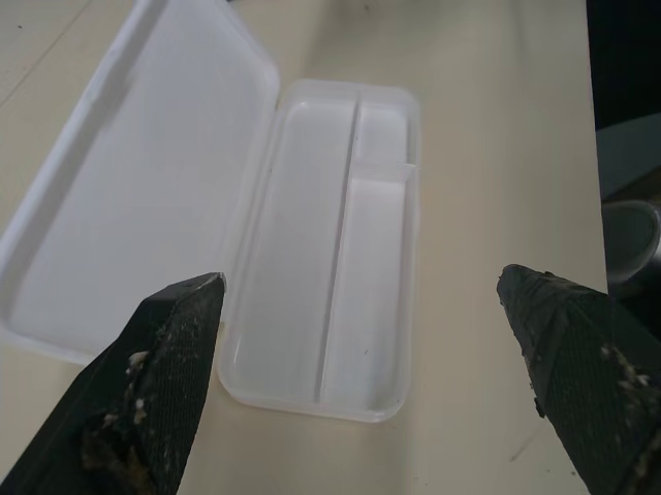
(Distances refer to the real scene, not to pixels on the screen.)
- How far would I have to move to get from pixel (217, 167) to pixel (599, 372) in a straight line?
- 19.0 centimetres
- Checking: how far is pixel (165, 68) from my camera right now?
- 18.8 centimetres
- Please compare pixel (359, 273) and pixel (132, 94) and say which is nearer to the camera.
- pixel (132, 94)
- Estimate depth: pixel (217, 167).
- 21.3 centimetres
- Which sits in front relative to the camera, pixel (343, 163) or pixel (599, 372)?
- pixel (599, 372)
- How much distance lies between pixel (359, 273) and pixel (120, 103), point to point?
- 13.6 centimetres
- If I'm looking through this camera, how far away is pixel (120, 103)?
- 16.6 centimetres
